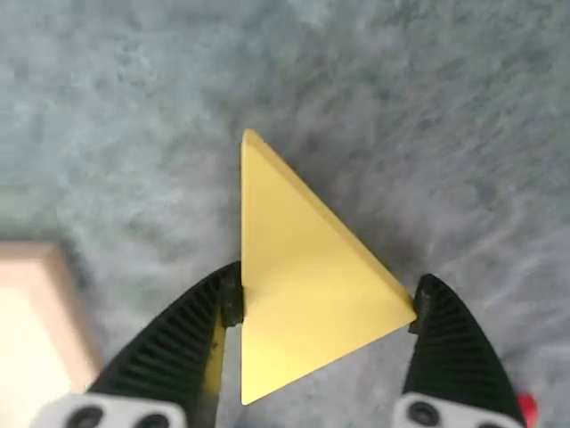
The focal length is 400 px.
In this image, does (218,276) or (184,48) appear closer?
(184,48)

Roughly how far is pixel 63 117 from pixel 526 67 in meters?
0.112

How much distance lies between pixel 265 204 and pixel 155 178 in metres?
0.033

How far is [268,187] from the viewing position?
0.097 m

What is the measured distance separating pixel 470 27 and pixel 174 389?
0.323 ft

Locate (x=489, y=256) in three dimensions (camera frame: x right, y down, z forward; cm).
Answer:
(5.9, 1.3, 12.1)

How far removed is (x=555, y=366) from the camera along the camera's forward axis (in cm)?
14.6

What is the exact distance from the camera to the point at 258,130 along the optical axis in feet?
0.334

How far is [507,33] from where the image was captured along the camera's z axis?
89 millimetres

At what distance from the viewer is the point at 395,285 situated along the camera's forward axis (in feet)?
0.369

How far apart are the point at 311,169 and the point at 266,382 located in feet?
0.231

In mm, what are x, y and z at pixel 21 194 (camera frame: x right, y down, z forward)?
(-76, -5, 113)

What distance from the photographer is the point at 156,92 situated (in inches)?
3.83

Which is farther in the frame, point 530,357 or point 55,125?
point 530,357

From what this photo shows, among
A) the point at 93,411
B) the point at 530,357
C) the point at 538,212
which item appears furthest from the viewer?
the point at 530,357

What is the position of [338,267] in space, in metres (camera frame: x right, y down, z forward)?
(0.012, 0.014, 0.107)

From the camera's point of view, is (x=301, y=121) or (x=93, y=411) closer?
(x=93, y=411)

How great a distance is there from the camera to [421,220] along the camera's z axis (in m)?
0.115

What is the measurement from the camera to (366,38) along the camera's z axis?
90 mm

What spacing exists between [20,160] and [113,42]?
4.3 centimetres

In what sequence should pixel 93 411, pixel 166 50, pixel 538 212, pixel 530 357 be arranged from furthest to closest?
pixel 530 357, pixel 538 212, pixel 166 50, pixel 93 411

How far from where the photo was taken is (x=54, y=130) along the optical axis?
0.103m

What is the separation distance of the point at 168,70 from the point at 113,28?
1.4 centimetres
